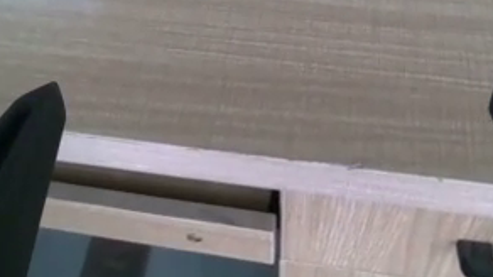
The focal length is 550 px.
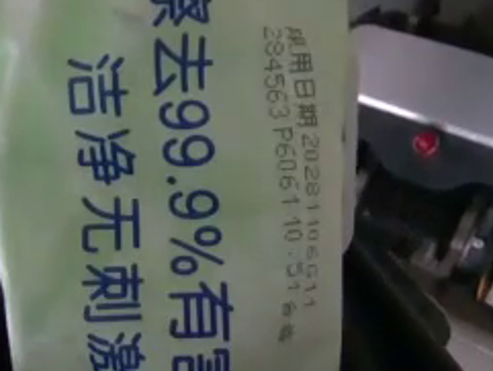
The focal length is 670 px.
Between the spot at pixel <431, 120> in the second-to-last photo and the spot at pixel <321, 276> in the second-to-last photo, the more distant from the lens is the spot at pixel <321, 276> in the second-to-last photo.
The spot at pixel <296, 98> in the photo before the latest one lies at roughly 0.309 metres from the camera.
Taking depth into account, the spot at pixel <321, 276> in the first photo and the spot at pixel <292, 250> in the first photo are 0.049 metres apart.
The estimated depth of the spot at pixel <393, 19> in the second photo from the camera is 0.919 metres.
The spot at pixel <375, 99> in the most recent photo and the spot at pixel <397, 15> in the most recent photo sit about 0.112 metres from each other.
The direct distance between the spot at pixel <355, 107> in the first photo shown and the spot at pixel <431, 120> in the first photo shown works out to 0.041 metres.
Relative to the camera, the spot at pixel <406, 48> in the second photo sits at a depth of 0.870 metres.
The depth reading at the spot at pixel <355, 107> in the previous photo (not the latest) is 0.306 metres.
